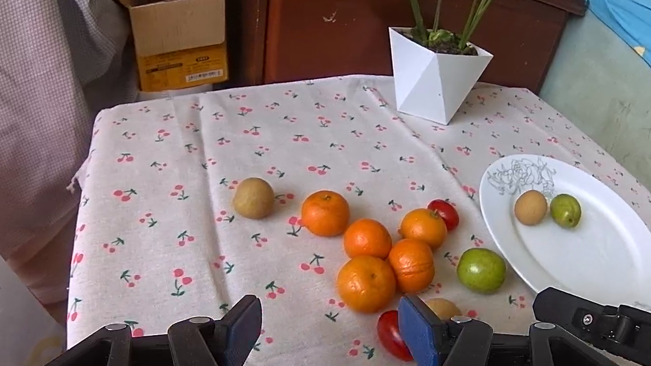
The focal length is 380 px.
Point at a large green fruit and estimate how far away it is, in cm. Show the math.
Position in the image: (481, 270)
Edges: (474, 291), (489, 249)
Apparent size = √((489 − 474)² + (291 − 249)²) = 45 px
Real size ≈ 2.8 cm
Distance from the camera = focal length × real size / apparent size = 380 × 2.8 / 45 = 23.6 cm
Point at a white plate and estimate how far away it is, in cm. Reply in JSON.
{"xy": [602, 262], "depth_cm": 26.5}
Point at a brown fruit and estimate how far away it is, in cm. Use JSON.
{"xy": [531, 208], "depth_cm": 27.4}
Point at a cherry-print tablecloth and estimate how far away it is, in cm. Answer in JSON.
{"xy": [202, 174], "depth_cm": 27.8}
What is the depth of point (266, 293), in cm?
21.3
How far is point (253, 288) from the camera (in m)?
0.213
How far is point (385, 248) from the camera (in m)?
0.226
